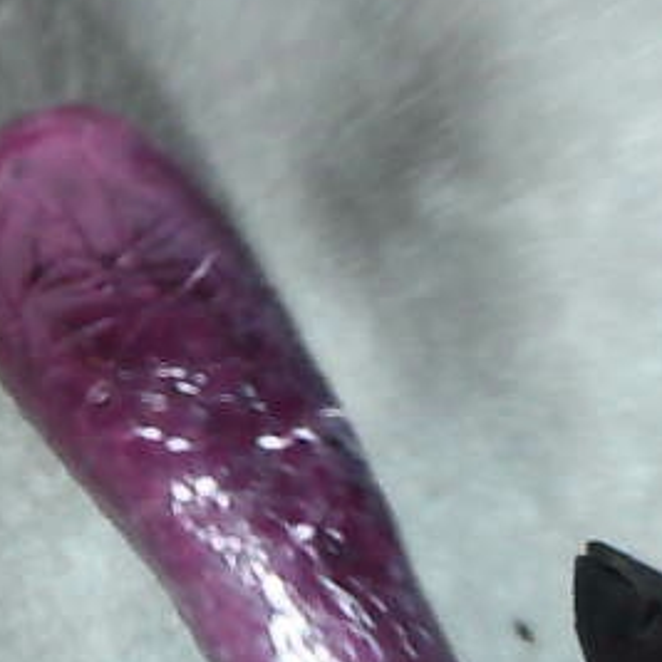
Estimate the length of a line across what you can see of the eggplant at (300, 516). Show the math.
Physical size ≈ 3.2 cm
Edge pixels: (174, 599), (370, 472)
Apparent size = sqrt((370 - 174)^2 + (599 - 472)^2) = 234 px
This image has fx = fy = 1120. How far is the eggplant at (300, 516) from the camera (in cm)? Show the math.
Depth = focal length * physical size / apparent size = 1120 * 3.2 / 234 = 15.3 cm
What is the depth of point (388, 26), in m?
0.191
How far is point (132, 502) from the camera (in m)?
0.152
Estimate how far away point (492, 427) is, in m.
0.195
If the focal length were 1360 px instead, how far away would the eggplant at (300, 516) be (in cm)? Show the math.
Depth = focal length * physical size / apparent size = 1360 * 3.2 / 234 = 18.6 cm
